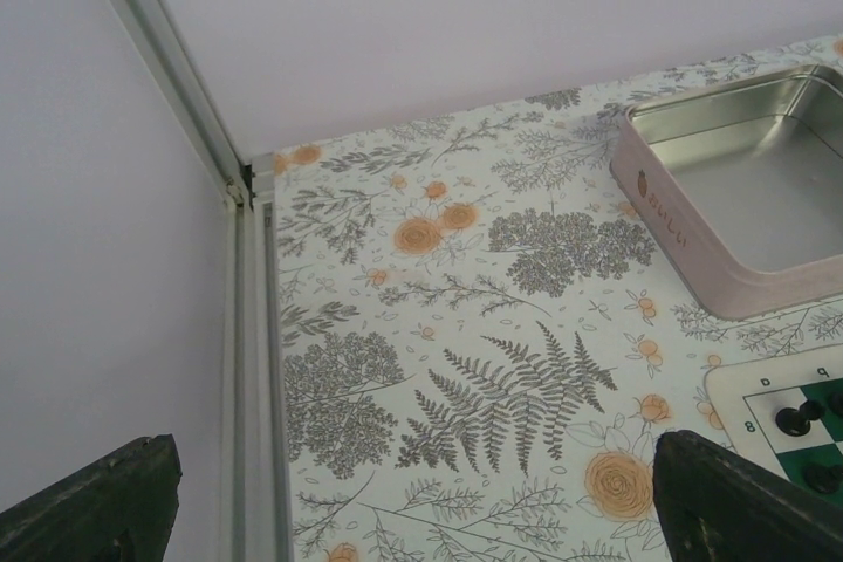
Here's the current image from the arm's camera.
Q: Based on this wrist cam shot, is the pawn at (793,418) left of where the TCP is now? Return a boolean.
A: false
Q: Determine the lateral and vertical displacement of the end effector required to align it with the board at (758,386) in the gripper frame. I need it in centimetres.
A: right: 22.8 centimetres, then down: 13.1 centimetres
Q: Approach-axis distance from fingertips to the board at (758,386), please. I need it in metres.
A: ~0.200 metres
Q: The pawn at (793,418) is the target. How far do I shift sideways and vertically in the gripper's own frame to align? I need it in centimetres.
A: right: 23.4 centimetres, then down: 13.5 centimetres
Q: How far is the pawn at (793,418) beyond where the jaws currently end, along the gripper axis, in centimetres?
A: ~17.3 centimetres
